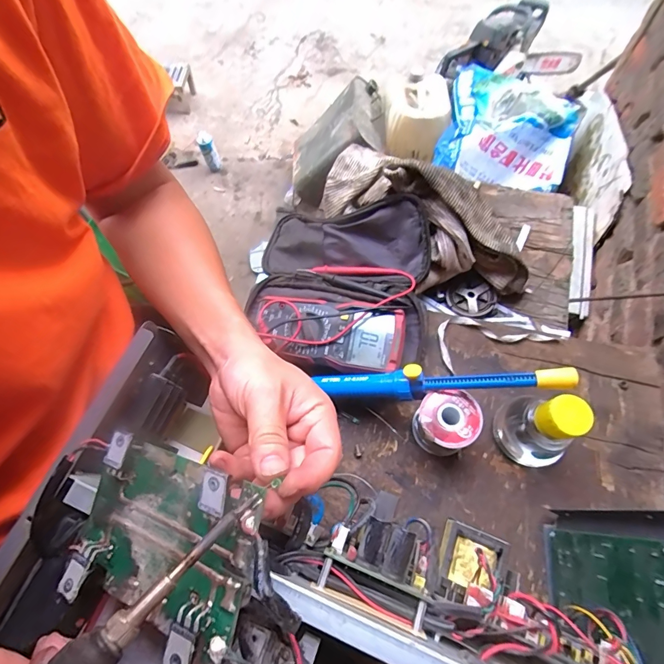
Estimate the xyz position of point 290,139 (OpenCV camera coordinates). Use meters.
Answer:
(-0.222, -1.023, 2.082)

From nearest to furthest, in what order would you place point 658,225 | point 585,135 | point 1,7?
point 1,7, point 658,225, point 585,135

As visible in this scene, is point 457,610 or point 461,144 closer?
point 457,610

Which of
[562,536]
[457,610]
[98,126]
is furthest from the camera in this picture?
[562,536]

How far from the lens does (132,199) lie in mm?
359

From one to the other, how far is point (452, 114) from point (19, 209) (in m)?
1.426

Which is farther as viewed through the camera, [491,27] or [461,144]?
[491,27]

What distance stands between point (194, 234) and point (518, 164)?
3.956 ft

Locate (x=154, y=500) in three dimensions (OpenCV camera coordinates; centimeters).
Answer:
(-10.3, 9.8, 22.8)

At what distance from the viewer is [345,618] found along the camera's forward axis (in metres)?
0.227

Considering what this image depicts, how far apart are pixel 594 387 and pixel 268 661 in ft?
1.487

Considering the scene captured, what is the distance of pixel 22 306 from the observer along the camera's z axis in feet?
0.794

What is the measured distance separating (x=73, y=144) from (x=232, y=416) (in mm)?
207

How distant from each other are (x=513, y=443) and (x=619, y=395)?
0.495 feet

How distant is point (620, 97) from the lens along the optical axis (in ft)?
3.523

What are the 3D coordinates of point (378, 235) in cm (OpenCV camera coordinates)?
(6.2, -13.0, 52.3)

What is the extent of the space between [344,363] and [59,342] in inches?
10.91

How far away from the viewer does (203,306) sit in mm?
325

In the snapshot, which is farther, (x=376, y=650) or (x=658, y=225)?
(x=658, y=225)

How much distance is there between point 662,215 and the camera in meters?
0.773

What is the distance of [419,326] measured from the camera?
0.493 m

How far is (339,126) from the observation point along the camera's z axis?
146.4cm

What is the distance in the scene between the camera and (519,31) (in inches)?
57.78
